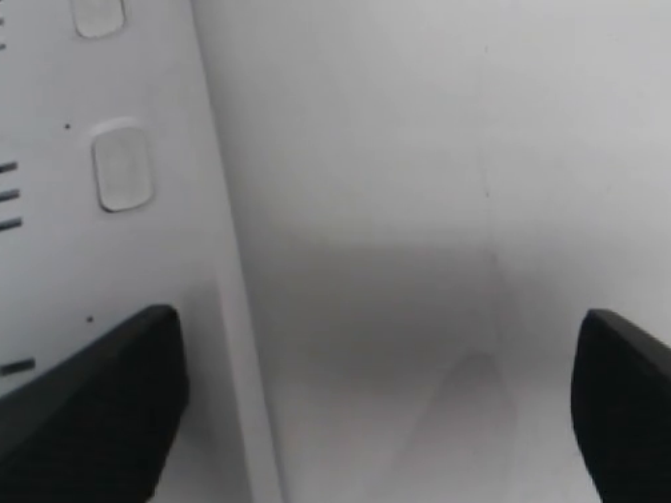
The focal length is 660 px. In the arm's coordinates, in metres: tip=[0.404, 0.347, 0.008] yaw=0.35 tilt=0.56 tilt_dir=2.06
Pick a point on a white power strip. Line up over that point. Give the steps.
White power strip: at (54, 250)
Where the gripper would land: (385, 379)
Offset right in the image ≈ -0.065 m
Offset up in the image ≈ 0.026 m
Image right, in the arm's axes = (cos(yaw), sin(yaw)) = (cos(0.35), sin(0.35)) = (0.939, 0.343)
Image up, in the arm's axes = (-sin(yaw), cos(yaw)) = (-0.343, 0.939)
Move = offset right × image right + offset up × image up = -0.065 × (0.939, 0.343) + 0.026 × (-0.343, 0.939) = (-0.070, 0.002) m
Goal = tip + move = (0.404, 0.347) + (-0.070, 0.002) = (0.334, 0.349) m
Length of the move = √((-0.070)² + 0.002²) = 0.070 m
Lined up before moving (within 0.02 m)? 0.070 ≥ 0.02, so no
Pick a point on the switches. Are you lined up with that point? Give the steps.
Switches: at (123, 163)
Where the gripper would land: (385, 379)
Offset right in the image ≈ -0.053 m
Offset up in the image ≈ 0.044 m
Image right, in the arm's axes = (cos(yaw), sin(yaw)) = (cos(0.35), sin(0.35)) = (0.939, 0.343)
Image up, in the arm's axes = (-sin(yaw), cos(yaw)) = (-0.343, 0.939)
Move = offset right × image right + offset up × image up = -0.053 × (0.939, 0.343) + 0.044 × (-0.343, 0.939) = (-0.065, 0.023) m
Goal = tip + move = (0.404, 0.347) + (-0.065, 0.023) = (0.339, 0.370) m
Length of the move = √((-0.065)² + 0.023²) = 0.069 m
Lined up (within 0.02 m)? 0.069 ≥ 0.02, so no
